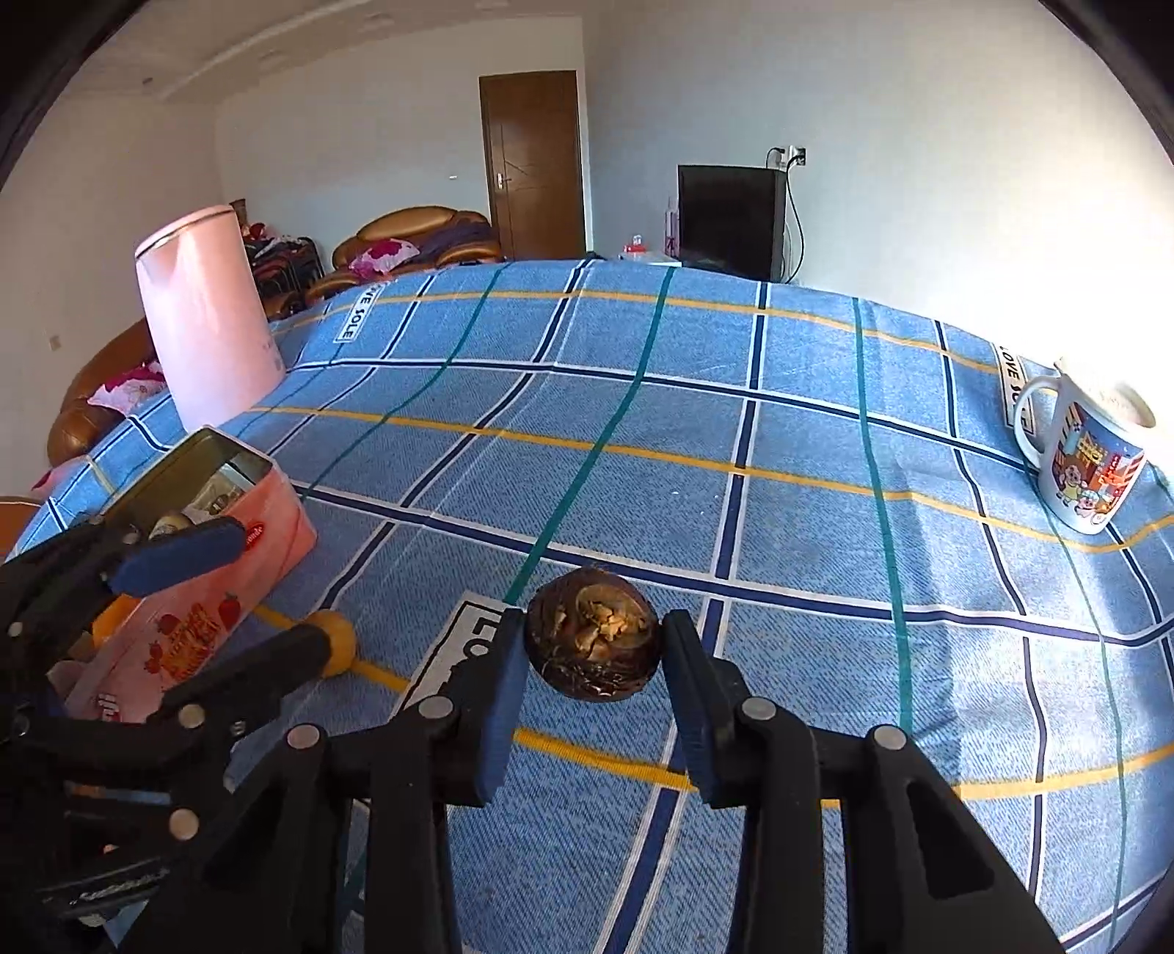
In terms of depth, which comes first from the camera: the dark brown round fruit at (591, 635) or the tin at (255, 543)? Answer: dark brown round fruit
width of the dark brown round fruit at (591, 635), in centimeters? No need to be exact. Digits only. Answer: 3
